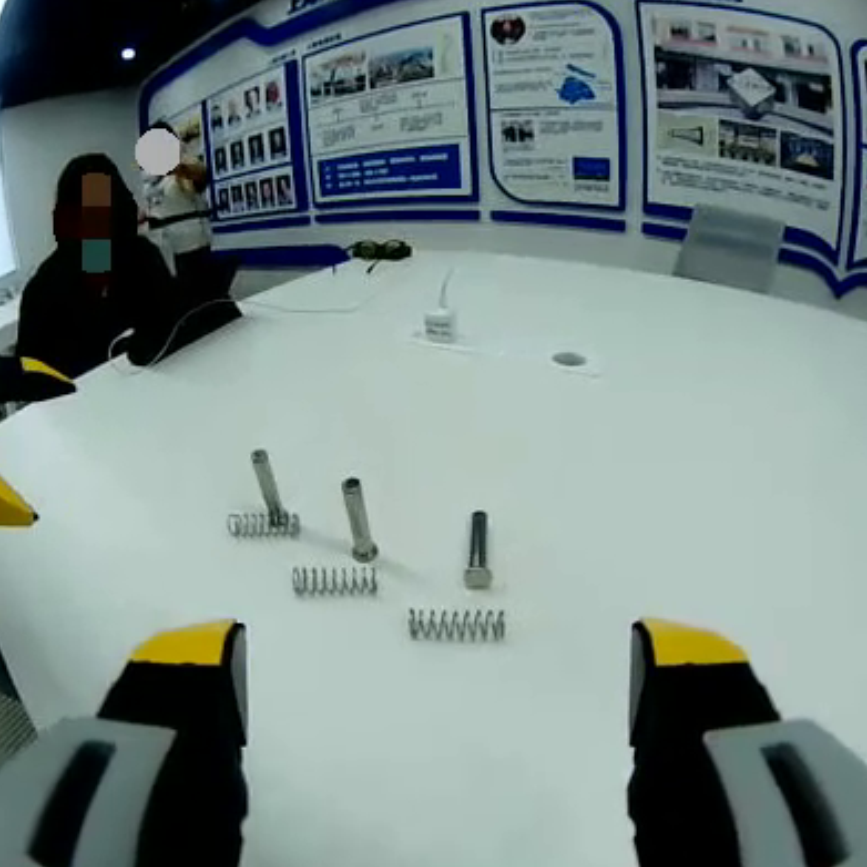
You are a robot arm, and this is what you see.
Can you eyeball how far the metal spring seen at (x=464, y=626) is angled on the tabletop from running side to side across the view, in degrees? 6 degrees.
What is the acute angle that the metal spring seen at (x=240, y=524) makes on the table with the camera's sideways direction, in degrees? 3 degrees.
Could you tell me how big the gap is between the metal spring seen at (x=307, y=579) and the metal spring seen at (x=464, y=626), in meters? 0.03m.
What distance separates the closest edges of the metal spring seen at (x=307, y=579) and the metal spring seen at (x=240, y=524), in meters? 0.04m.
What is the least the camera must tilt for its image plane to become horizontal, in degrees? 58 degrees.
